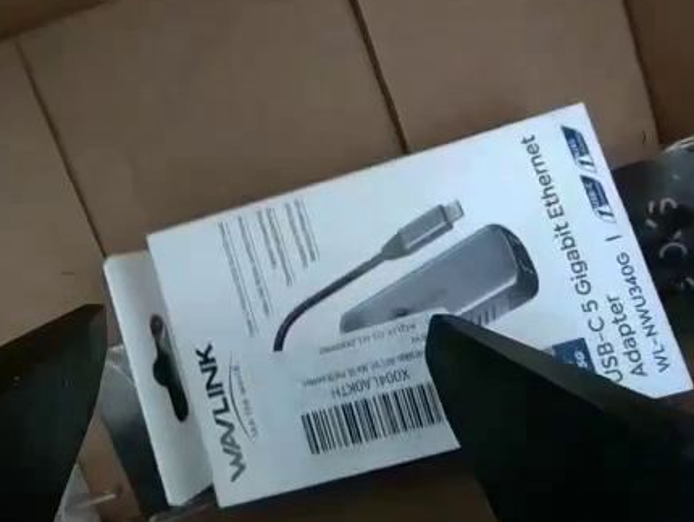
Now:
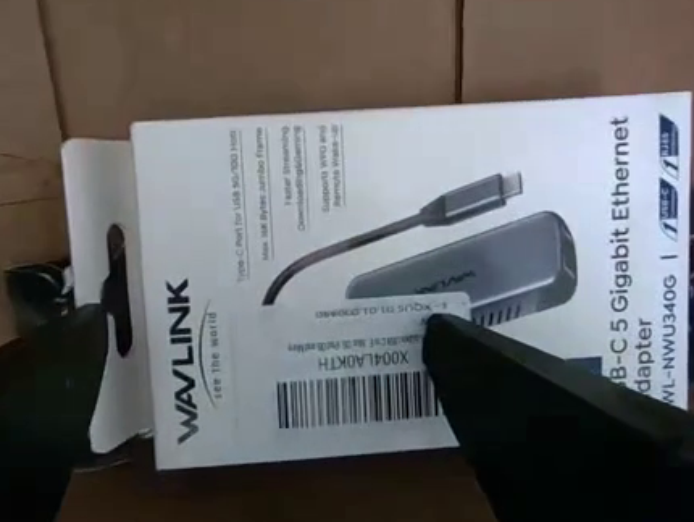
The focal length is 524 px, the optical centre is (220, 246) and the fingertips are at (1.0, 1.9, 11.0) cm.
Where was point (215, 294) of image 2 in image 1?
[234, 351]
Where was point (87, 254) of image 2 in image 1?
[137, 343]
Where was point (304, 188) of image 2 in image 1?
[284, 253]
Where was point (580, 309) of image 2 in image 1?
[548, 299]
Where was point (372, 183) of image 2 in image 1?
[336, 237]
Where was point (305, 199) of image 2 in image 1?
[287, 261]
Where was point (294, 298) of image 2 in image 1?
[298, 341]
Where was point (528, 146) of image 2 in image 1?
[457, 177]
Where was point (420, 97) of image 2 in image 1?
[371, 150]
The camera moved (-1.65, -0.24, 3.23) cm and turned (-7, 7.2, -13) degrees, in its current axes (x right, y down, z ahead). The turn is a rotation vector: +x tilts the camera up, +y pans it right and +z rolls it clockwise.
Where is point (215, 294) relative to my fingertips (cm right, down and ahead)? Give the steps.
Match in image 1: (234, 351)
Lens distortion: small
Without the rotation = (234, 351) rotated by (7, -7.2, 13) degrees = (152, 280)
Parallax in x = 152 - 215 = -63 px
Pixels from centre = 152 - 220 = -68 px
Depth = (focal length * move right - pixels from centre * move ahead) / parallax = (524 * (-1.65) - (-68) * 3.23) / (-63) = (-864.6 - (-219.64)) / (-63) = -644.96 / (-63) = 10.2 cm
Right of the camera = (x - centre x) * depth / focal length = (215 - 220) * 10.2 / 524 = -0.1 cm
Down from the camera = (y - centre y) * depth / focal length = (294 - 246) * 10.2 / 524 = 0.9 cm
Offset = (right, down, depth) - fingertips = (-0.1, 0.9, 10.2) - (1.0, 1.9, 11.0) = (-1.1, -1.0, -0.8) cm
Is that point where the fingertips would close? maybe
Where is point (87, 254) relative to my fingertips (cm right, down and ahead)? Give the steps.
Match in image 1: (137, 343)
Lens distortion: small
Without the rotation = (137, 343) rotated by (7, -7.2, 13) degrees = (57, 251)
Parallax in x = 57 - 87 = -30 px
Pixels from centre = 57 - 220 = -163 px
Depth = (focal length * move right - pixels from centre * move ahead) / parallax = (524 * (-1.65) - (-163) * 3.23) / (-30) = (-864.6 - (-526.49)) / (-30) = -338.11 / (-30) = 11.3 cm
Right of the camera = (x - centre x) * depth / focal length = (87 - 220) * 11.3 / 524 = -2.9 cm
Down from the camera = (y - centre y) * depth / focal length = (254 - 246) * 11.3 / 524 = 0.2 cm
Offset = (right, down, depth) - fingertips = (-2.9, 0.2, 11.3) - (1.0, 1.9, 11.0) = (-3.9, -1.7, 0.3) cm
Is that point where the fingertips would close? maybe
